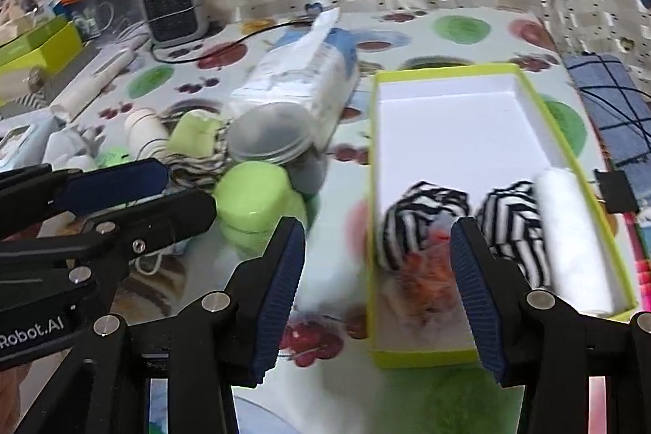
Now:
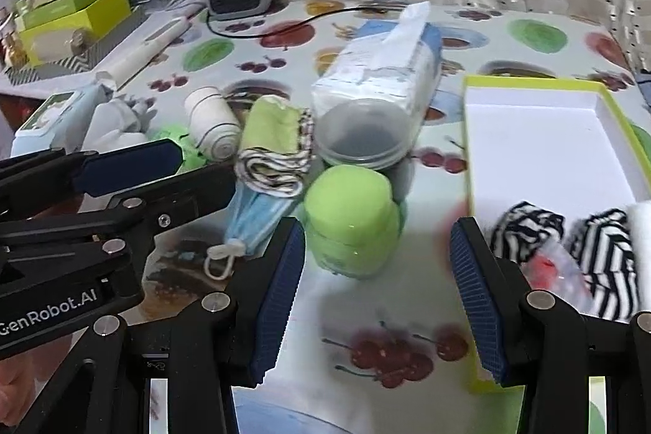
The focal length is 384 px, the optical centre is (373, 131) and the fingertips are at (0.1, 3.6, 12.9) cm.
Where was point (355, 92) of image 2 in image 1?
[265, 98]
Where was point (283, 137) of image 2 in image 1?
[201, 144]
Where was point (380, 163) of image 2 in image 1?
[283, 157]
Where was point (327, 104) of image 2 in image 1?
[242, 112]
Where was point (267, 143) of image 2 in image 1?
[185, 150]
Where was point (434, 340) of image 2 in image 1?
[344, 320]
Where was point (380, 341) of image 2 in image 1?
[293, 323]
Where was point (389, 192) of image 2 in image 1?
[287, 181]
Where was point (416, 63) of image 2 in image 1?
[322, 65]
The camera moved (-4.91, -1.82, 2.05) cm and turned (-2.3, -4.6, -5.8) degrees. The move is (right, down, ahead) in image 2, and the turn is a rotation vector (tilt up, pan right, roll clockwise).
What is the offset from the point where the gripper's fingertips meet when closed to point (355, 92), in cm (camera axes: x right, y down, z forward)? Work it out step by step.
Same point in image 1: (265, 98)
Lens distortion: too large to triangulate
Depth ≈ 30.8 cm
Right of the camera = (x − centre x) × depth ÷ focal length = (355 − 373) × 30.8 ÷ 384 = -1.4 cm
Down from the camera = (y − centre y) × depth ÷ focal length = (92 − 131) × 30.8 ÷ 384 = -3.1 cm
Offset = (right, down, depth) − fingertips = (-1.4, -3.1, 30.8) − (0.1, 3.6, 12.9) = (-1.5, -6.7, 17.9) cm
Would closing now pinch that exact spot? no
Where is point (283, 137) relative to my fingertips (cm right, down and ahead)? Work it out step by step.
Same point in image 1: (201, 144)
Lens distortion: too large to triangulate
Depth ≈ 27.5 cm
Right of the camera ≈ -6.6 cm
Down from the camera ≈ 0.5 cm
Offset = (right, down, depth) − fingertips = (-6.6, 0.5, 27.5) − (0.1, 3.6, 12.9) = (-6.7, -3.1, 14.6) cm
Would closing now pinch that exact spot? no
